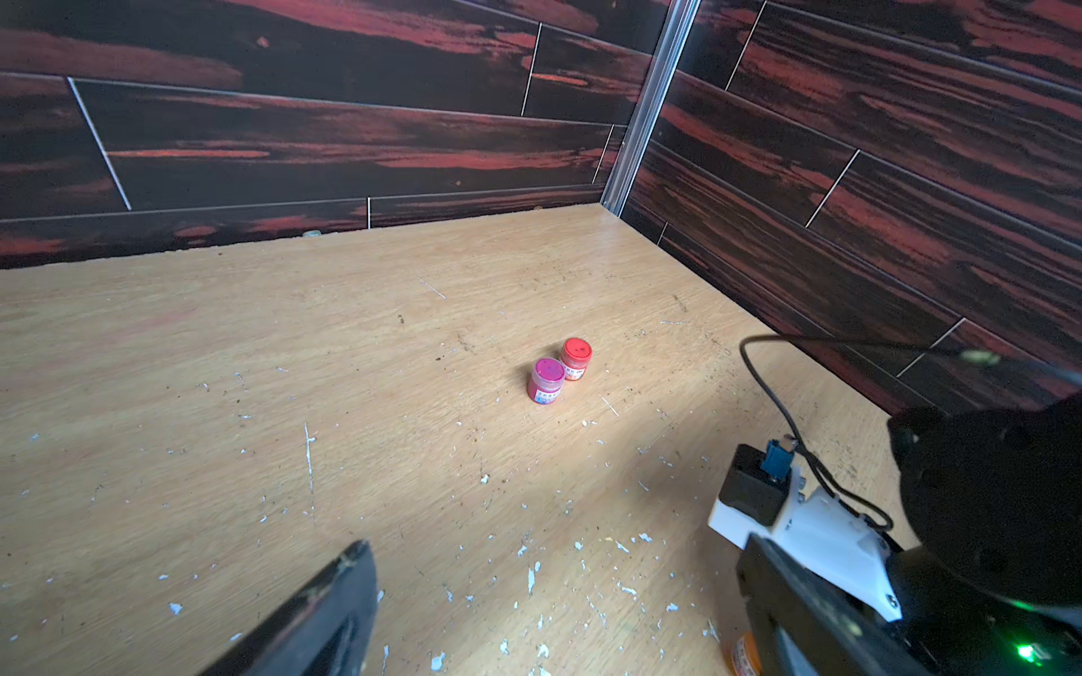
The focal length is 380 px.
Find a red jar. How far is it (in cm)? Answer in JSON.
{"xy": [576, 358], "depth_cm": 40.2}
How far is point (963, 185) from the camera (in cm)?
46.1
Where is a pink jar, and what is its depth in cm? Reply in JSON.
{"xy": [546, 380], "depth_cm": 36.5}
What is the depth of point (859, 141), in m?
0.520
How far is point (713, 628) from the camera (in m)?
0.284
